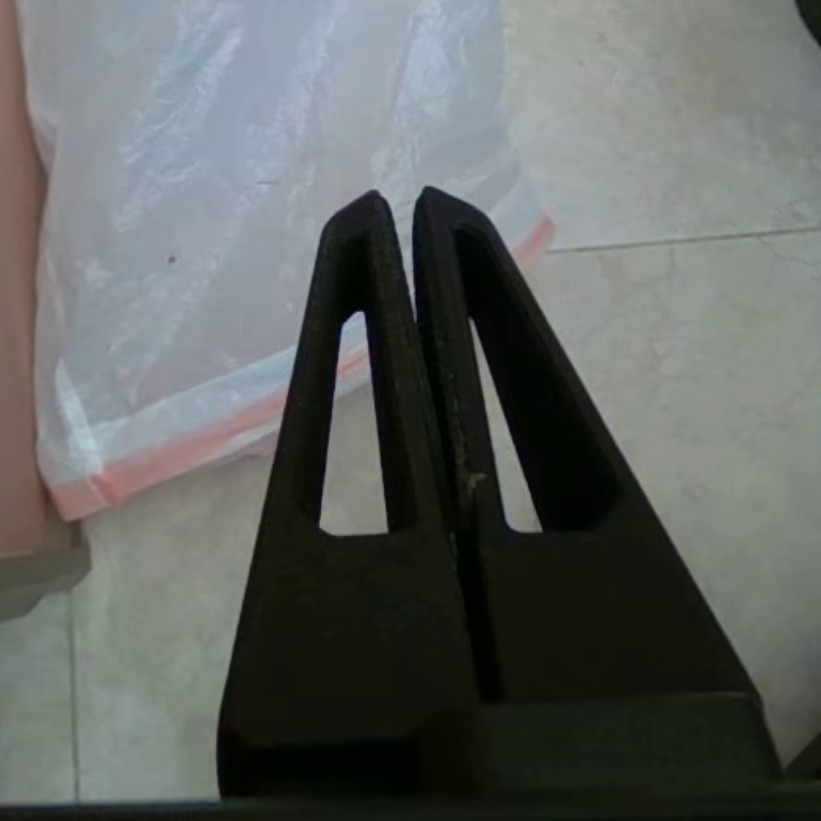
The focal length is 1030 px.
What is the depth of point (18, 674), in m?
0.662
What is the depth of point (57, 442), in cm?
55.9
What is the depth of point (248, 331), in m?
0.578
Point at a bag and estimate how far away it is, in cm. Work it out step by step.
Location: (267, 66)
Opposite edges: (38, 143), (501, 119)
Span in pixels = √((501 − 38)² + (143 − 119)²) = 464 px
True span ≈ 27.0 cm
Depth = focal length × true span / span in pixels = 1030 × 27.0 / 464 = 59.9 cm
